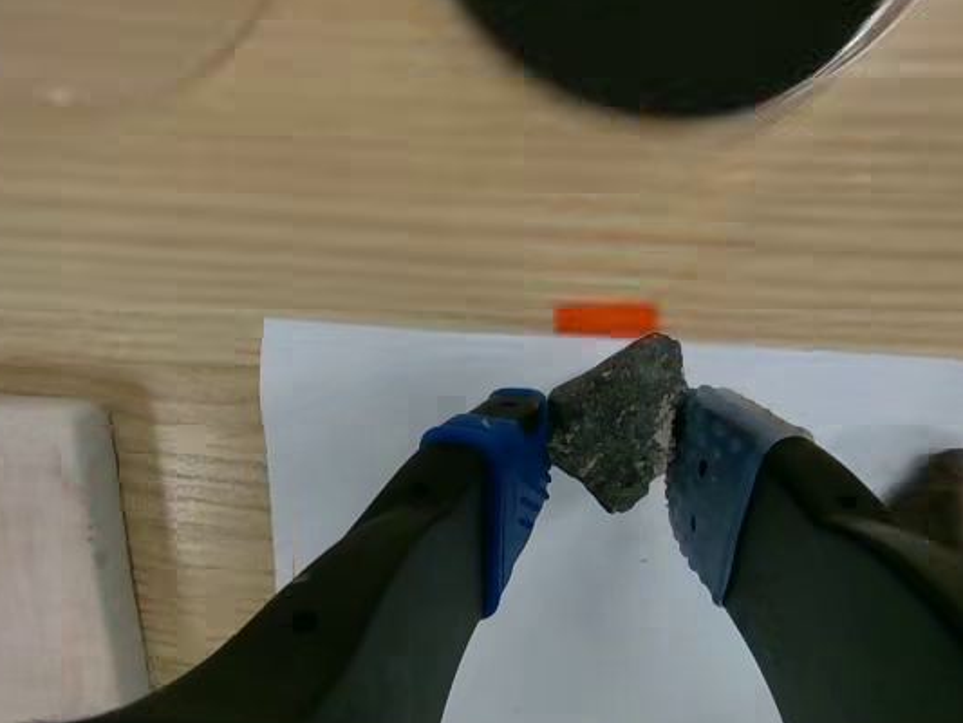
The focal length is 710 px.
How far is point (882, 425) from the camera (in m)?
0.139
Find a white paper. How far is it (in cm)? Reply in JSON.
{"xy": [541, 687], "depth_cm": 16.1}
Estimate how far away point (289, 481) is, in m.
0.151
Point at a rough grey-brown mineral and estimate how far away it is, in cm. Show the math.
Location: (617, 423)
Endpoints: (569, 476), (680, 348)
Size in the image = √((680 - 569)² + (476 - 348)²) = 169 px
Real size ≈ 3.3 cm
Distance from the camera = focal length × real size / size in the image = 710 × 3.3 / 169 = 13.9 cm
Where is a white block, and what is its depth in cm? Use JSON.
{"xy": [28, 557], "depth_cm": 14.4}
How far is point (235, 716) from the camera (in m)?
0.062
